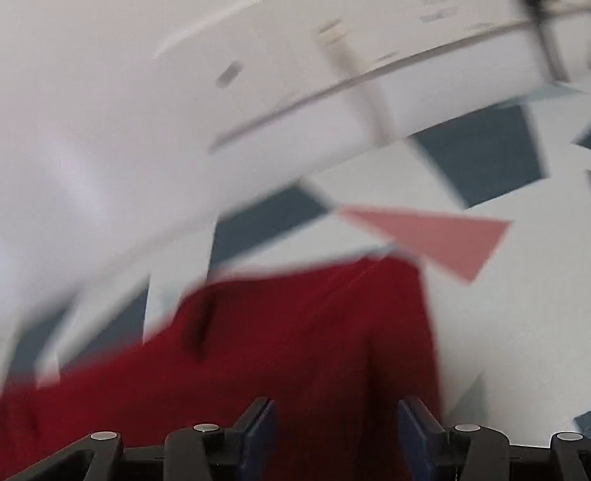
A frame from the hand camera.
* **the spot at (32, 27) depth from viewpoint:** 29.6cm
* **the spot at (522, 76) range from camera:** 36.6cm
* **distant one of the spot at (503, 453), the spot at (399, 242):** the spot at (399, 242)
* **camera-to-spot at (263, 75) distance:** 34.8cm
* **direct distance the spot at (226, 16)–the spot at (263, 75):** 5.7cm
* **the spot at (503, 453) to the spot at (32, 27) straight line:** 39.0cm
